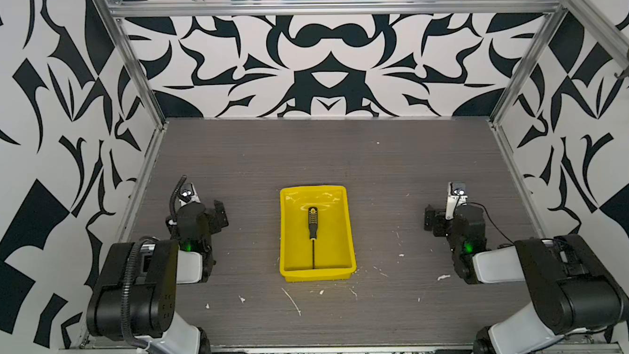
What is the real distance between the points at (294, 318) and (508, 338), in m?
0.45
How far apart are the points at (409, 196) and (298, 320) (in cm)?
46.3
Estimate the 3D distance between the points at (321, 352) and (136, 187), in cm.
74.8
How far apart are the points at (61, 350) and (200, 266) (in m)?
0.42
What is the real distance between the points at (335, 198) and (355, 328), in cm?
33.7
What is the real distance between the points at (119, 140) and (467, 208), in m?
0.96
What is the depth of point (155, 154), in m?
1.19
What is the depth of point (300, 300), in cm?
85.1
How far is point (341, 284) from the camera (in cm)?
87.7
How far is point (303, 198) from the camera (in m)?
1.03
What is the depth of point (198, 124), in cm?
127.1
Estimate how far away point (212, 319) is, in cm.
82.6
